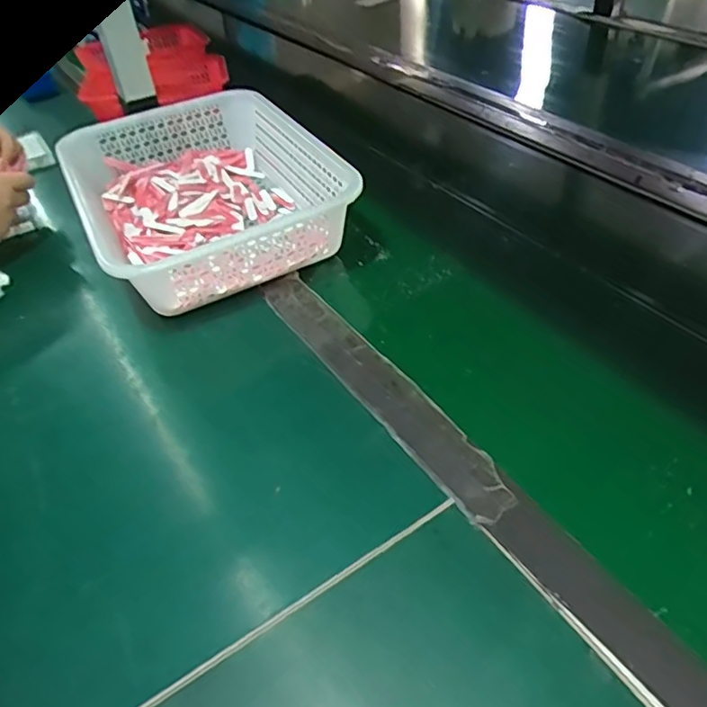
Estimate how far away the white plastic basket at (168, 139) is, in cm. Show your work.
Opposite edges: (98, 265), (356, 169)
Actual size ≈ 31.9 cm
Size in pixels = √((356 - 98)² + (265 - 169)²) = 275 px
Focal length ≈ 600 px
Distance = focal length · actual size / size in pixels = 600 · 31.9 / 275 = 69.6 cm
